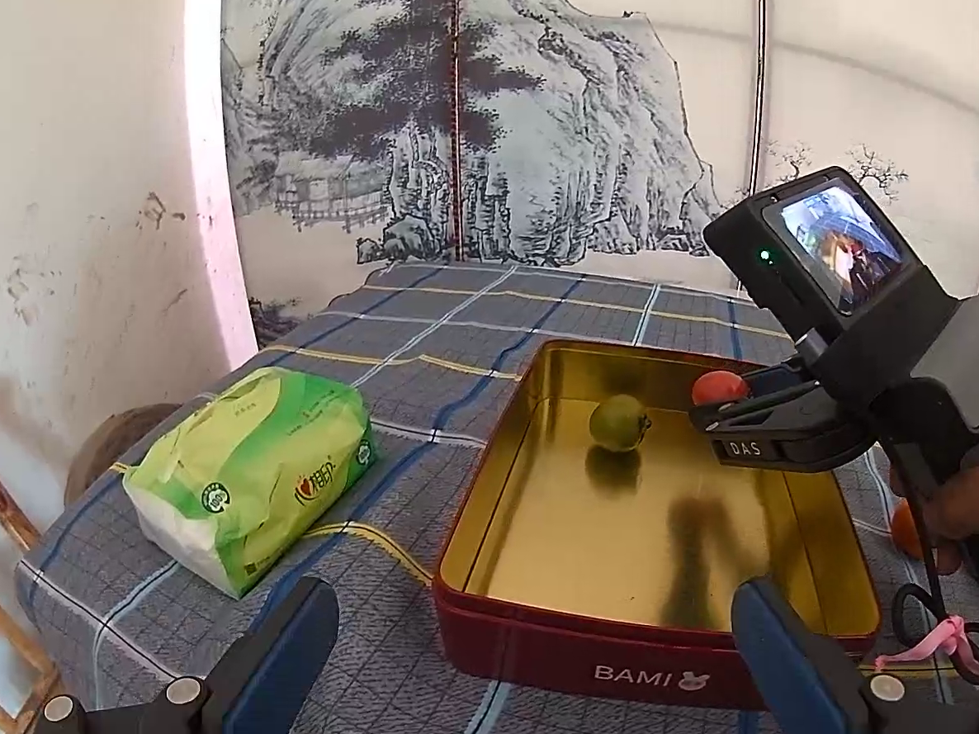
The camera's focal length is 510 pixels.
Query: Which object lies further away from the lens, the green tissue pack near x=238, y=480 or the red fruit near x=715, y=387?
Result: the red fruit
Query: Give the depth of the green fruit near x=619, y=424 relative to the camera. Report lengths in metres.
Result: 0.309 m
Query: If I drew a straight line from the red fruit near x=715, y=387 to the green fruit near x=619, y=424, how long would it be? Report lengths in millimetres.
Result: 63 mm
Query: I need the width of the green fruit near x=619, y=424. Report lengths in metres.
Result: 0.034 m
